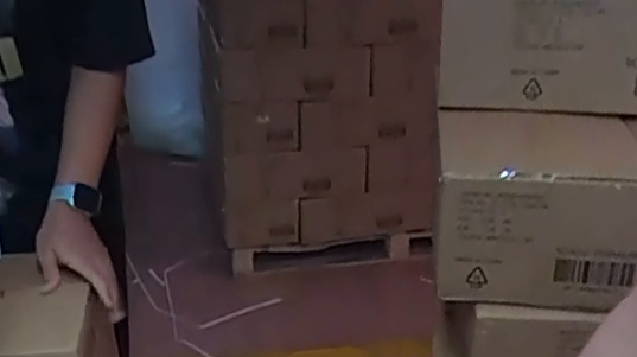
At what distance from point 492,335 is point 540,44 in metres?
0.39

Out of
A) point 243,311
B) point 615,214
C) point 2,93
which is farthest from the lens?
point 243,311

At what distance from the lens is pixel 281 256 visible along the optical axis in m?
2.72

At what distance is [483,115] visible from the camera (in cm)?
107.5

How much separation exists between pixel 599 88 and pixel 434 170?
1.66 metres

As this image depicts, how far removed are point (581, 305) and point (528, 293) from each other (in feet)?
0.22

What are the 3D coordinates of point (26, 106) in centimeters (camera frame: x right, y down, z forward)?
(-45.3, -11.2, 117.2)

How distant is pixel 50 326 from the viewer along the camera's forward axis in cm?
110.5

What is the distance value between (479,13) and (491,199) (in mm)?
356

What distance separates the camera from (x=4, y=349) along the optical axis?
1077mm

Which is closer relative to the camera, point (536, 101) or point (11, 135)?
point (536, 101)

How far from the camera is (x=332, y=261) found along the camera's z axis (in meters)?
2.67

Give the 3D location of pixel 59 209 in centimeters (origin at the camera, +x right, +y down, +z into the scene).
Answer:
(-35.5, 4.2, 103.6)

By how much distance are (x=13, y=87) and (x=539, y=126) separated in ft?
2.57

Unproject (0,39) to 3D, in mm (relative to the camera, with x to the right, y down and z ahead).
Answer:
(-470, -205, 1118)

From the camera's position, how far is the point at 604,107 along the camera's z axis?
1.02m

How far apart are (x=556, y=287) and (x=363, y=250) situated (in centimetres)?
183.9

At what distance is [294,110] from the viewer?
2.34 meters

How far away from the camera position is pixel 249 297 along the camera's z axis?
2560 mm

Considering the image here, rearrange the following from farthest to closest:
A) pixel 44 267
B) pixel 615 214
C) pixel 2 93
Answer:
pixel 2 93
pixel 44 267
pixel 615 214

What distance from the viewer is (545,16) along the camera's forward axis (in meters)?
0.99

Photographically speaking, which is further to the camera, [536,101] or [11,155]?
[11,155]

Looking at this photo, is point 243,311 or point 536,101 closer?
point 536,101
